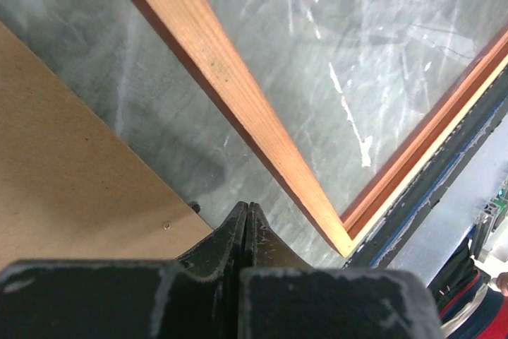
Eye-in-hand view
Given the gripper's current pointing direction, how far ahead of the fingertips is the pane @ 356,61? It's 3.4 inches.
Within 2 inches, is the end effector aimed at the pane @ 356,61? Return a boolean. false
